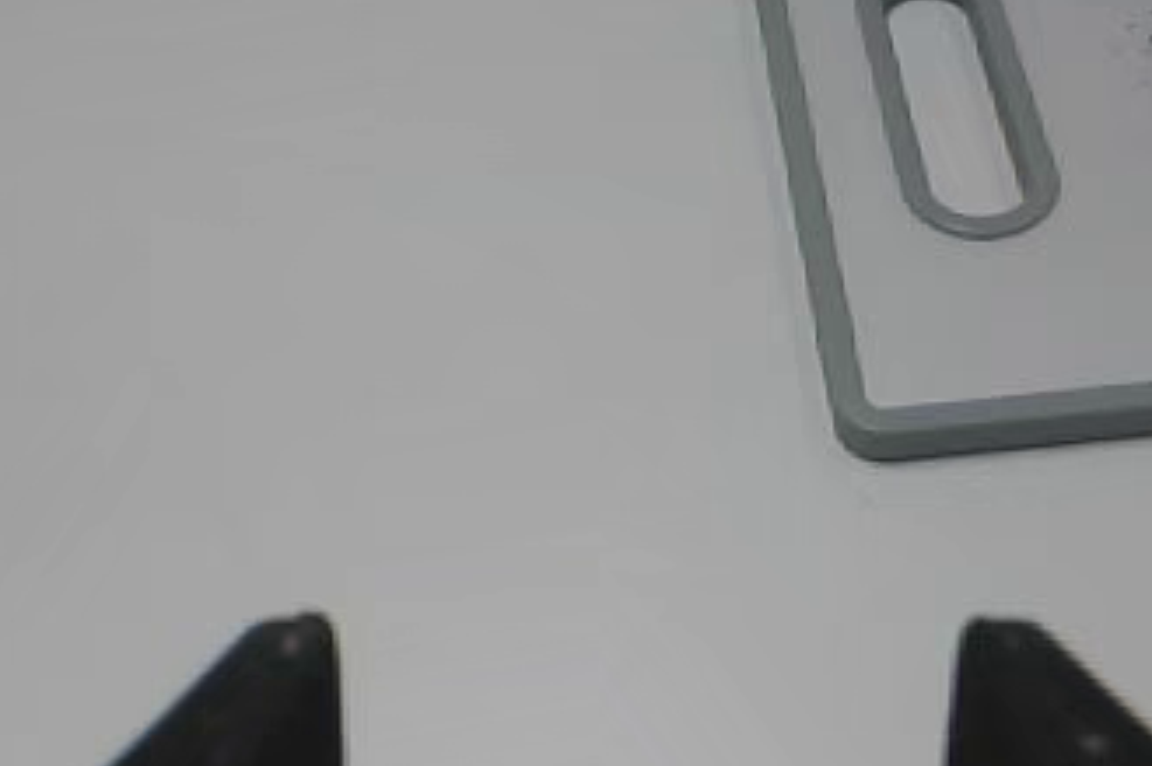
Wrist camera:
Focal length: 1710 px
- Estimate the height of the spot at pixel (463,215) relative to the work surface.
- 0.0 cm
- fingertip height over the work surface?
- 22.6 cm
